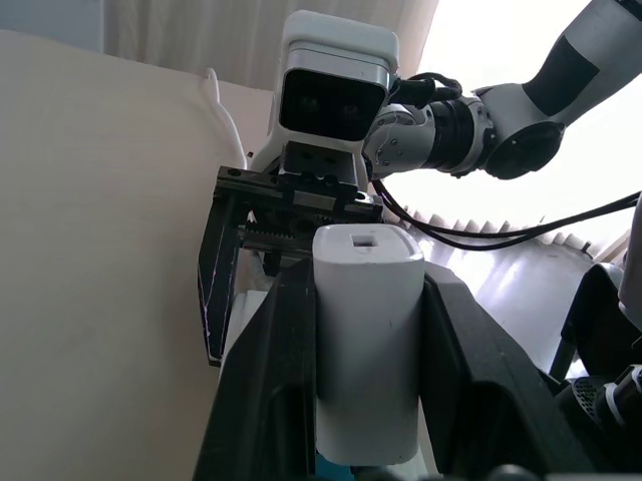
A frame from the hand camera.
Between pixel (375, 247) and pixel (405, 110), the more distant from the lens is pixel (405, 110).
Weighing the white charger near (366, 342) against pixel (281, 229) for camera distance, the nearer is the white charger near (366, 342).
Pixel (628, 22) and pixel (361, 393) differ in depth, and the closer of them is pixel (361, 393).
